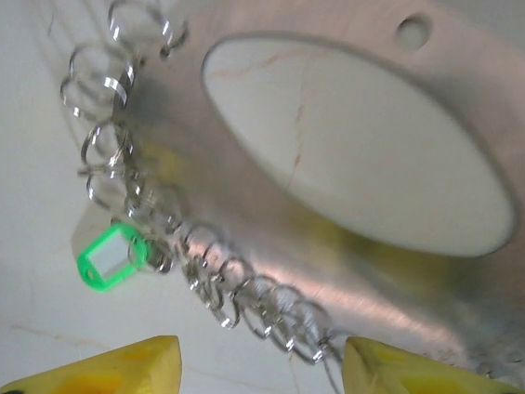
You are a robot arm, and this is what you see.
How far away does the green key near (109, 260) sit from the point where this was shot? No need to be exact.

roughly 0.17 m

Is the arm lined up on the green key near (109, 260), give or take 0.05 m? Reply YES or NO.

NO

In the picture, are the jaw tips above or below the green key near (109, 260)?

below

